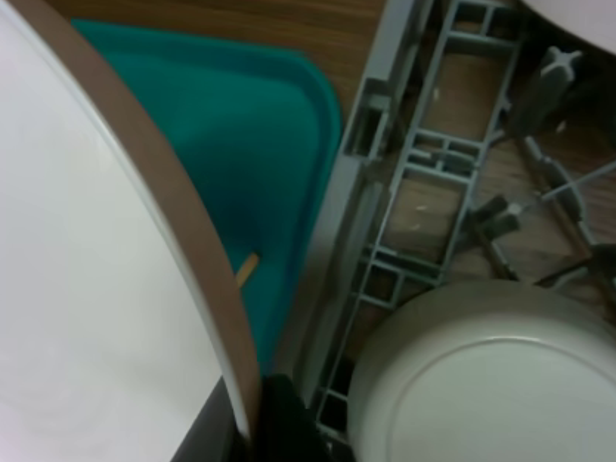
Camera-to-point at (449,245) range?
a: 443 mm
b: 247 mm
b
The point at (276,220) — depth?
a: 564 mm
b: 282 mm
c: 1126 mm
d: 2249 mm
b
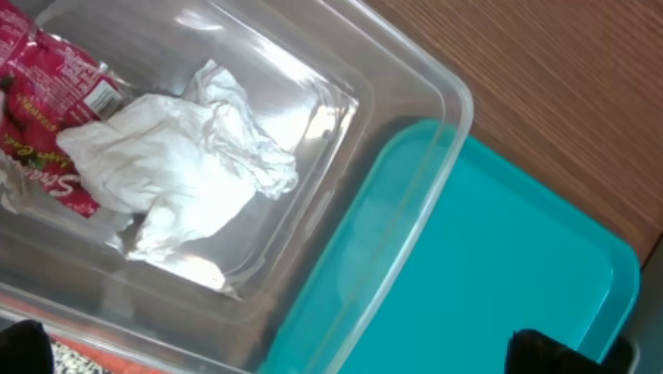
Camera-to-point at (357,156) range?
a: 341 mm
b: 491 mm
a
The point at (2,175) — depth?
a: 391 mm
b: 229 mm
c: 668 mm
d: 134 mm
b
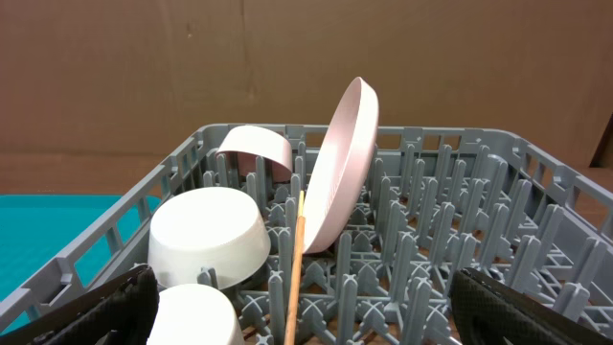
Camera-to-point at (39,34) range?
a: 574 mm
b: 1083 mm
a
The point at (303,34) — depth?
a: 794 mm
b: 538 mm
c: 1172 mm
b
